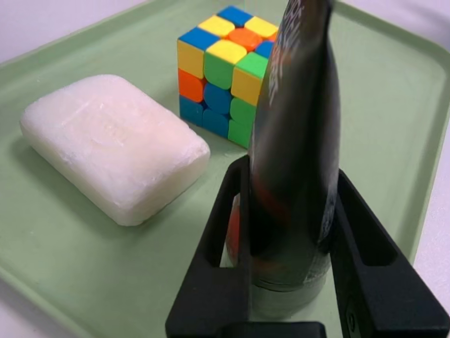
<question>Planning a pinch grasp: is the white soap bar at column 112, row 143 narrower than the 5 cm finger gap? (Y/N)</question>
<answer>N.</answer>
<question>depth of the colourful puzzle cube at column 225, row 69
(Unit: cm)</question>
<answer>16.9 cm.</answer>
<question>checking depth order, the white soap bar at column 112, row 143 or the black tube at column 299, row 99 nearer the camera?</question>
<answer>The black tube.</answer>
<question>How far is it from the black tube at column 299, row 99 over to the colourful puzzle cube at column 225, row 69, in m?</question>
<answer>0.104 m.</answer>
